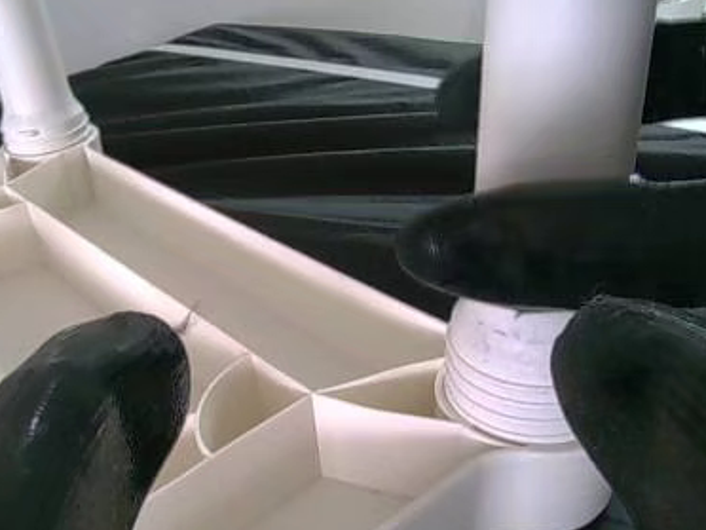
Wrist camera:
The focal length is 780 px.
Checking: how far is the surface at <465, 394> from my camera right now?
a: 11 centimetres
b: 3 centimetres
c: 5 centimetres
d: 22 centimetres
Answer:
d: 22 centimetres
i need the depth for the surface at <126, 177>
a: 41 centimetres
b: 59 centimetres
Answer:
a: 41 centimetres
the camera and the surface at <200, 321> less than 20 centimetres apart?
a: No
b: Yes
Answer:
a: No
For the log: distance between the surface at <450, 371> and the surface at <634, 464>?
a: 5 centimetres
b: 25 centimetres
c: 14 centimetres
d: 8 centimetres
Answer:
c: 14 centimetres
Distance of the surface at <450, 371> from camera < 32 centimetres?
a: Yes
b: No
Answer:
a: Yes
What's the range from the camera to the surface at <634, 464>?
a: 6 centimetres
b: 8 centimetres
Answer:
b: 8 centimetres
